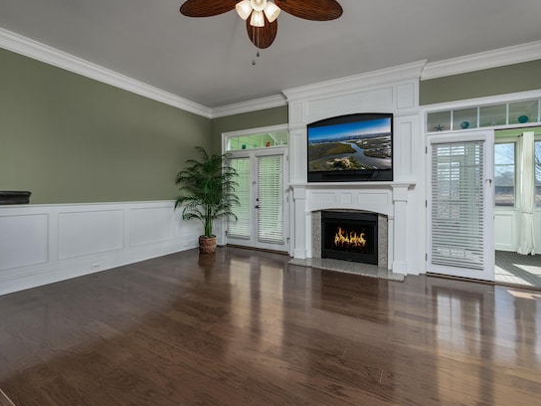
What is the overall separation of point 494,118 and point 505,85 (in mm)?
427

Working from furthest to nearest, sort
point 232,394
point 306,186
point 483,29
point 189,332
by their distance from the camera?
1. point 306,186
2. point 483,29
3. point 189,332
4. point 232,394

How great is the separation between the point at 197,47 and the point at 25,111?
2.27m

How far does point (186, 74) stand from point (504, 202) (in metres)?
6.72

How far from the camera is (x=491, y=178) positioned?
3571mm

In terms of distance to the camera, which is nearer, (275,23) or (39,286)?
(275,23)

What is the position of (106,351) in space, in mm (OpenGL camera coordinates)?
(-1270, -1154, -2105)

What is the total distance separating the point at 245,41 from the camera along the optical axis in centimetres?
328

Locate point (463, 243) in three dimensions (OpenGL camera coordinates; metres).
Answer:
(2.71, -0.56, -3.74)

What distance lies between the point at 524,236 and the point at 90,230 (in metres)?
7.78

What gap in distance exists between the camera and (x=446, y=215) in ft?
12.7

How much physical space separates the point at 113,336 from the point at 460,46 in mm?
4971

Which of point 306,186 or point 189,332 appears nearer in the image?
point 189,332

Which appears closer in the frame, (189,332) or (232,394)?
(232,394)

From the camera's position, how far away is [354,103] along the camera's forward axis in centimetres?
436

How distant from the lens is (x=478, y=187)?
3650 millimetres

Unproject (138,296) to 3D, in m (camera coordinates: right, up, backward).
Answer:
(-1.54, -1.09, -3.17)

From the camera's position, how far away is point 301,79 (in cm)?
436

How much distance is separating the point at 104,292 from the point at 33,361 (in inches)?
52.6

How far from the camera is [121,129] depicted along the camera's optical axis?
4.40m

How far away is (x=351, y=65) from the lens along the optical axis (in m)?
3.87

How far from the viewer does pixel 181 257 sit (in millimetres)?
4919

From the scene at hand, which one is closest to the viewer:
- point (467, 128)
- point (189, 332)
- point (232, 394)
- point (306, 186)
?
point (232, 394)
